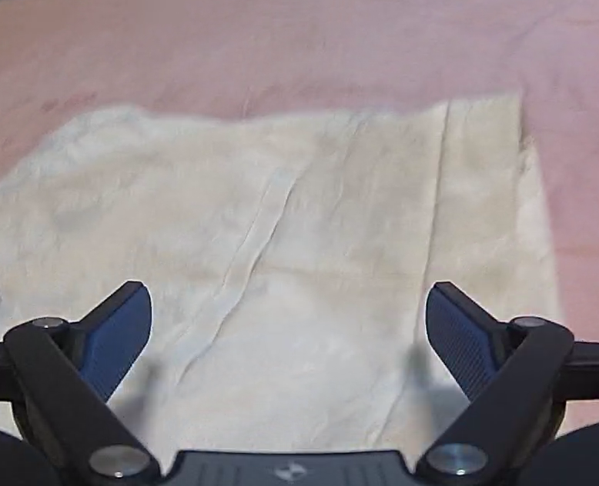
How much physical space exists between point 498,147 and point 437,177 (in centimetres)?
2.9

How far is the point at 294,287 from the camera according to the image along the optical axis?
0.226m

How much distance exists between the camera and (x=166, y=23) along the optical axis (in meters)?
0.574

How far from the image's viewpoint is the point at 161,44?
52.7cm

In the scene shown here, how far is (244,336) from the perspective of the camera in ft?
0.707

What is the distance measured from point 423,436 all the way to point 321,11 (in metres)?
0.463

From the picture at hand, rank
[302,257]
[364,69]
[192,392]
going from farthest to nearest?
1. [364,69]
2. [302,257]
3. [192,392]

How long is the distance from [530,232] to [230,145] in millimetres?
148

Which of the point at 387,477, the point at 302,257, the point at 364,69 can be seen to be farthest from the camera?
the point at 364,69

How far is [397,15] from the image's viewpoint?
1.653 feet

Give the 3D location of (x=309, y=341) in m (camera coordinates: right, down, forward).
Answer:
(0.003, 0.036, 0.209)

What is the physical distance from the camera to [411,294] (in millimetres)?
207

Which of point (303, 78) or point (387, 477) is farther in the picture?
point (303, 78)

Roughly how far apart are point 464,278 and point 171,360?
111 millimetres

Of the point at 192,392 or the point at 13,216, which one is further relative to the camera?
the point at 13,216

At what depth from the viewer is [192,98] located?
1.385ft

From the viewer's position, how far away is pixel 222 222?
0.838ft

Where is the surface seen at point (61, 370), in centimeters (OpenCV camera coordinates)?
(-3.6, 2.0, 8.1)

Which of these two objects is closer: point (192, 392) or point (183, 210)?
point (192, 392)

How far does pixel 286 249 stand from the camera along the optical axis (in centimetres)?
23.8

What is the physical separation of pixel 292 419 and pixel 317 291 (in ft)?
0.178

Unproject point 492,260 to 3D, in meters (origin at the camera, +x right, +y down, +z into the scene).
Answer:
(0.070, 0.008, 0.203)

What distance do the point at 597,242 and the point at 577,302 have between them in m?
0.041
